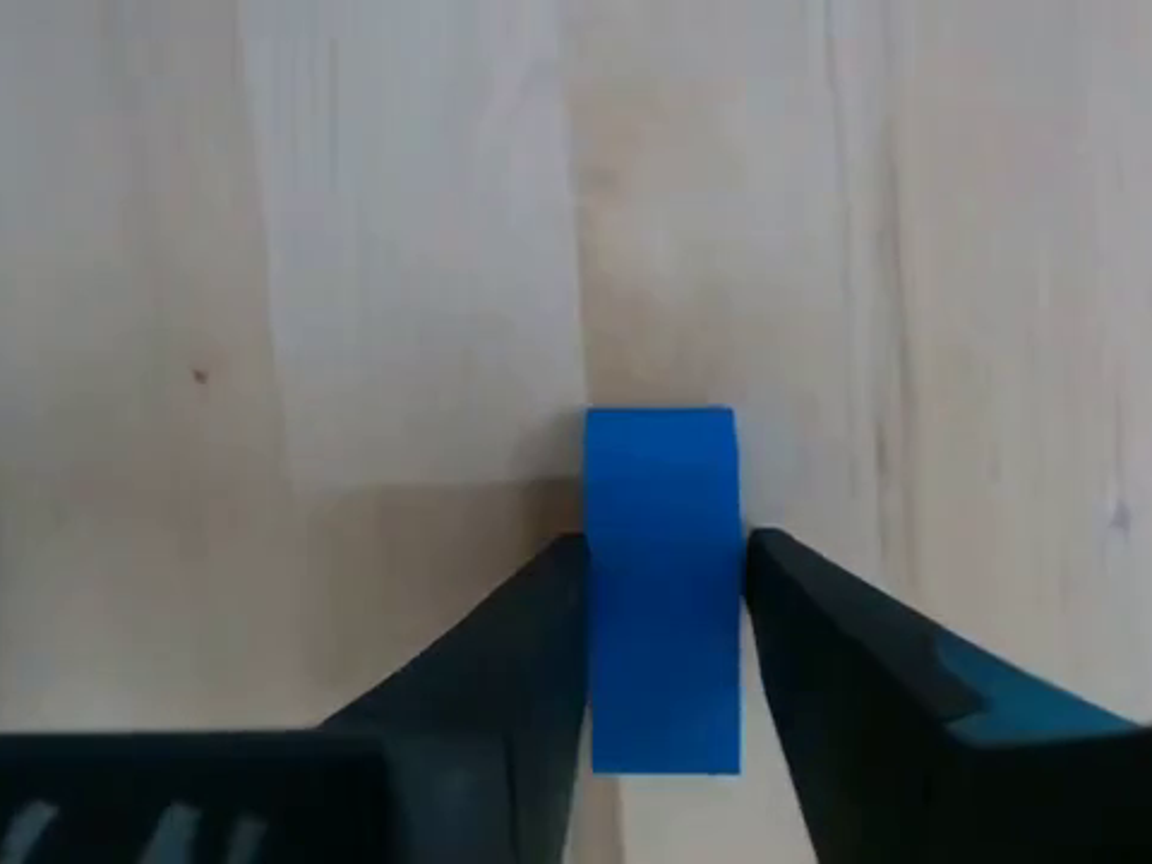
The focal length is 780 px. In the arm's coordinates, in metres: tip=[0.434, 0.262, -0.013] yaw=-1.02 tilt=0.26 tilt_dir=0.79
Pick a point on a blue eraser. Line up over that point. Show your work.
Blue eraser: at (663, 577)
Going straight down, the gripper lands at: (681, 565)
Gap right in the picture ≈ -0.003 m
Gap up in the picture ≈ 0.004 m
Picture right, in the arm's axes = (cos(yaw), sin(yaw)) = (cos(-1.02), sin(-1.02)) = (0.523, -0.852)
Picture up, in the arm's axes = (-sin(yaw), cos(yaw)) = (0.852, 0.523)
Move = gap right × picture right + gap up × picture up = -0.003 × (0.523, -0.852) + 0.004 × (0.852, 0.523) = (0.002, 0.005) m
New position = tip + move = (0.434, 0.262) + (0.002, 0.005) = (0.436, 0.267) m
Length of the move = √(0.002² + 0.005²) = 0.005 m
Lined up before the move (within 0.02 m)? 0.005 < 0.02, so yes
